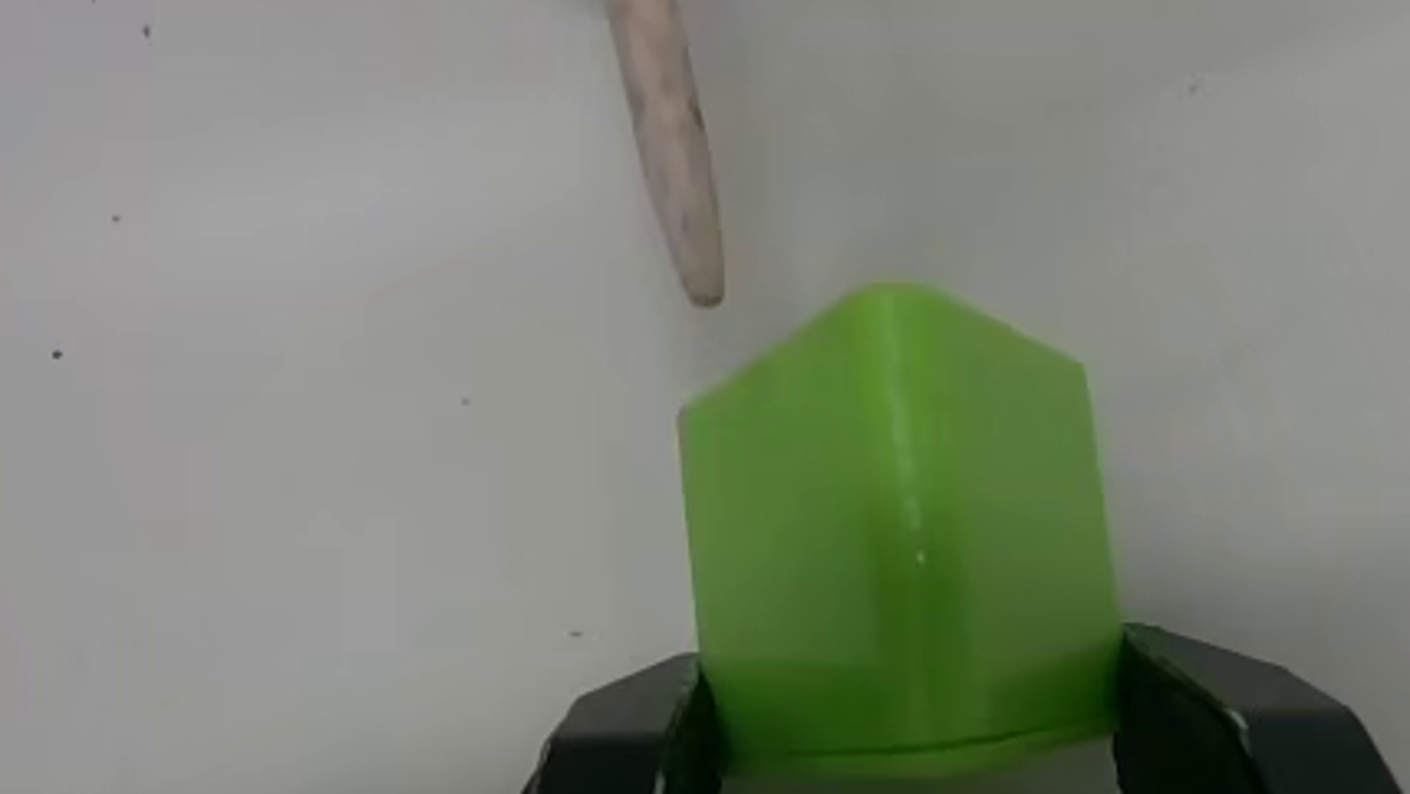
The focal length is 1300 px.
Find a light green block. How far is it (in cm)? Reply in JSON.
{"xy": [894, 482], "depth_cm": 7.8}
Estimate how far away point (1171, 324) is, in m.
0.107
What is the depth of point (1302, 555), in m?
0.103
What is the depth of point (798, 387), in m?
0.085
